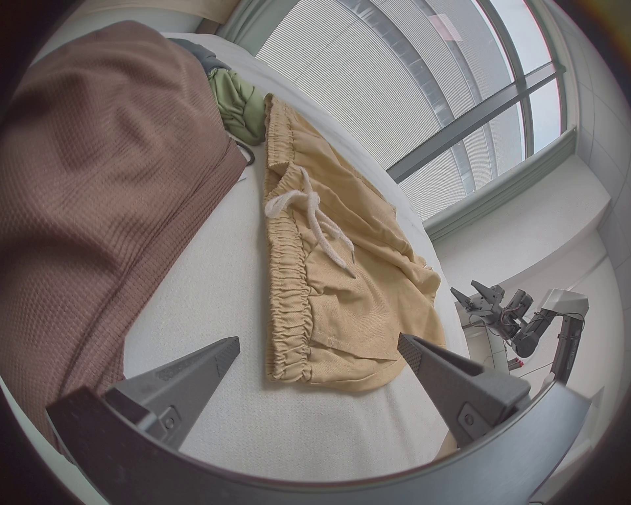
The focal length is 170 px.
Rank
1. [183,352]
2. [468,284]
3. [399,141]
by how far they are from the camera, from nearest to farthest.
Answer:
[183,352] < [399,141] < [468,284]

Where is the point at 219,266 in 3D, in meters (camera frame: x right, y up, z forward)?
(-0.064, -0.009, 0.103)

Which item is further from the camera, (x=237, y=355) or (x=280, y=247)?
(x=280, y=247)

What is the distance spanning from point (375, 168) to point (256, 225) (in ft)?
2.66

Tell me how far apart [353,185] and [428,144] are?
1.51 meters

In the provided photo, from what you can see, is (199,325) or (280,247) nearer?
(199,325)

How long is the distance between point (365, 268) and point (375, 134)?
1314 mm

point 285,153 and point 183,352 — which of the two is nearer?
point 183,352

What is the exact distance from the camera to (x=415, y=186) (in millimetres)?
1375

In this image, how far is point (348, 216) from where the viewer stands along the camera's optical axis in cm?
19.2

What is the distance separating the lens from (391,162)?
1.29m

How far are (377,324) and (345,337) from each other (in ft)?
0.26

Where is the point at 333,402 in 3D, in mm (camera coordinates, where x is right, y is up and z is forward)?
(14, -118, 107)

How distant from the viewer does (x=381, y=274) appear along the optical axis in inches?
8.96

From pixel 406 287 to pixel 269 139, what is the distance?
27.5 cm

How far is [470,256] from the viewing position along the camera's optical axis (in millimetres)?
1517

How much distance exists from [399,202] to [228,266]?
2.771ft

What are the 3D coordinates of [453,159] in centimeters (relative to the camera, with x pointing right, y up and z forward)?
(120.3, 81.7, 111.1)

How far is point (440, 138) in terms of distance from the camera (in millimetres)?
1017

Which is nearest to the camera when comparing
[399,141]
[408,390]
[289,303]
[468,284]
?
[289,303]

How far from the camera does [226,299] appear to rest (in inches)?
3.83

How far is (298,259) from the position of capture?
13.2 cm

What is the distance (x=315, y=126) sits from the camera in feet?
1.27
